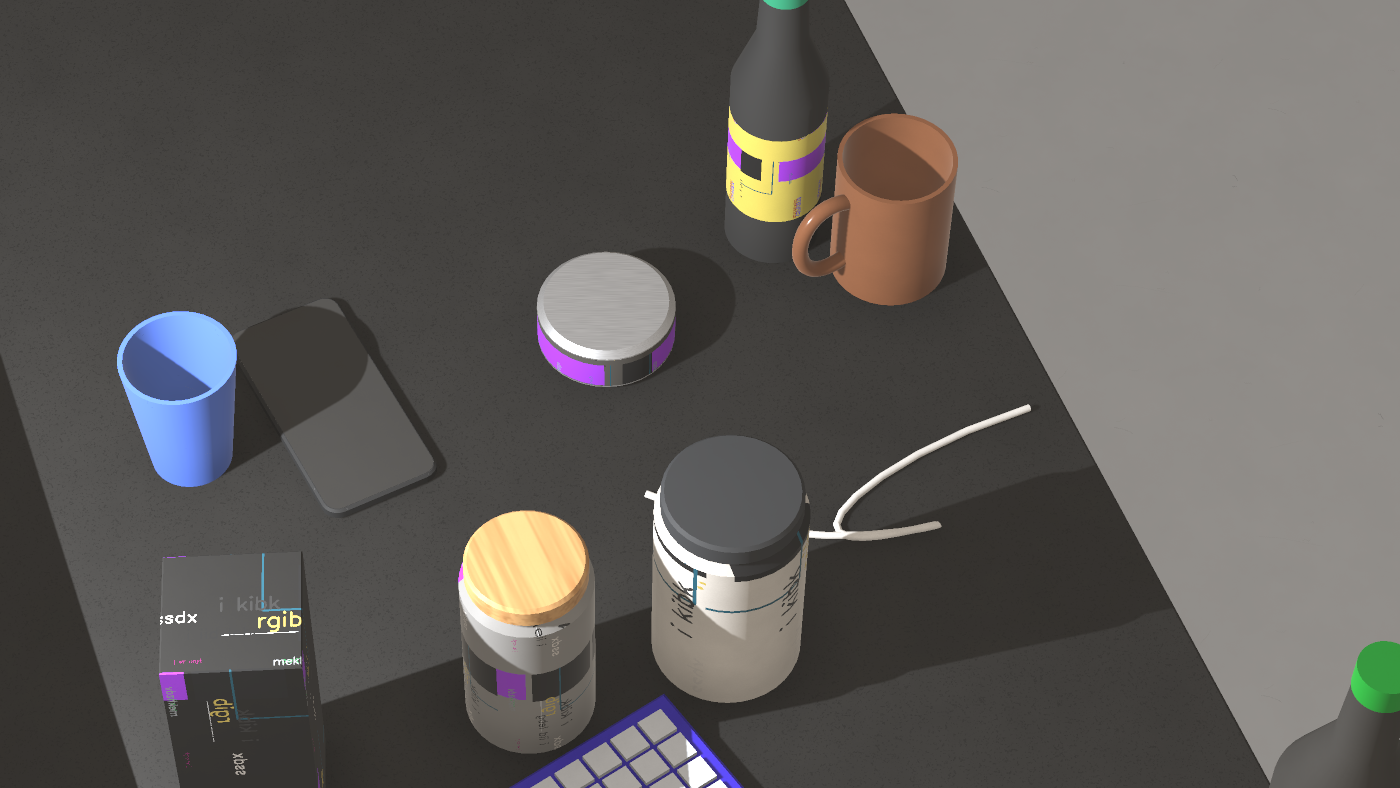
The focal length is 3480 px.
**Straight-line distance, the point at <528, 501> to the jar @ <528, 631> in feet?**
0.7

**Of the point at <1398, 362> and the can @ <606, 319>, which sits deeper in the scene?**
point at <1398, 362>

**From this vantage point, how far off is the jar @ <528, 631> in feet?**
6.1

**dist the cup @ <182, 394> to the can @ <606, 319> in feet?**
0.9

